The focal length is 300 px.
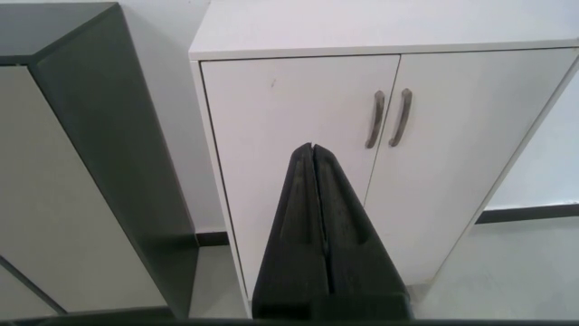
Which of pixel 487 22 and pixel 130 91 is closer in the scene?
pixel 487 22

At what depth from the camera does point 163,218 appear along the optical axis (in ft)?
2.281

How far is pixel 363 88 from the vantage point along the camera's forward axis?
0.385 meters

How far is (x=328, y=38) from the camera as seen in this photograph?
1.217 ft

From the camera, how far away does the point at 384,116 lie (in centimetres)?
41.7

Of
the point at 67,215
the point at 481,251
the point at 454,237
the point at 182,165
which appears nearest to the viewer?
the point at 67,215

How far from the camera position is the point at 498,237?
1.022m

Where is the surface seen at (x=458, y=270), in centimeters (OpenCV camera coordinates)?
(54.6, 32.5, 94.3)

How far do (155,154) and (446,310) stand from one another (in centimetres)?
90.0

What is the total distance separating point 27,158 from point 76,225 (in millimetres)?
151

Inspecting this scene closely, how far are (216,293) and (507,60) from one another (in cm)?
89.0

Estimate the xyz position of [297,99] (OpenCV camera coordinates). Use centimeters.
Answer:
(1.3, -8.8, 38.5)

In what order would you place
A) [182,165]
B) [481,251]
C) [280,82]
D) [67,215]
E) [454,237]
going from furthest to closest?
[481,251]
[182,165]
[454,237]
[67,215]
[280,82]

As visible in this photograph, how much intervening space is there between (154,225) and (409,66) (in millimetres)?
577

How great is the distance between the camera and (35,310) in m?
0.695

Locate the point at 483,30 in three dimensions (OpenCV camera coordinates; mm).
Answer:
(256, -179, 384)

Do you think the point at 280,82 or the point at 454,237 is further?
the point at 454,237

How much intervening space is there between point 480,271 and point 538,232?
0.304m

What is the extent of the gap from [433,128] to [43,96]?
1.682 ft

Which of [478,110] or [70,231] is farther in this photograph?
[70,231]

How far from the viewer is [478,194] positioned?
0.536 metres

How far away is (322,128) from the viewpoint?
0.420m

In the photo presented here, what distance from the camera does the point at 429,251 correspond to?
656 mm
